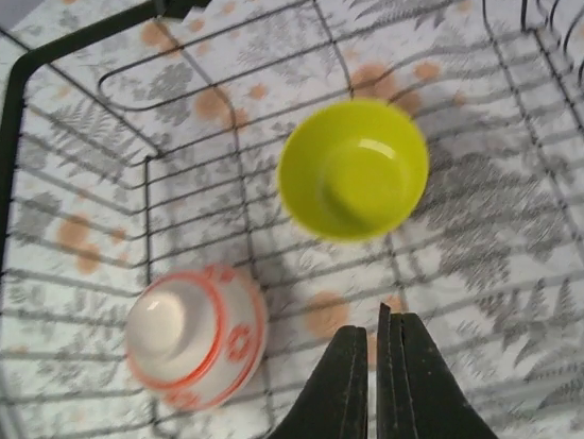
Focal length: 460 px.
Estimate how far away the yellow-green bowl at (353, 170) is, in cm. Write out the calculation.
True span ~ 11.5 cm
Opposite edges: (279, 189), (427, 152)
Span in the image = sqrt((427 - 279)**2 + (189 - 152)**2) = 153 px
Distance from the camera = focal length * true span / span in the image = 460 * 11.5 / 153 = 34.6 cm
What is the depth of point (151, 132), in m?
0.49
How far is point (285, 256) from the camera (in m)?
0.40
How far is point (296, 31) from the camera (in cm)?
49.2
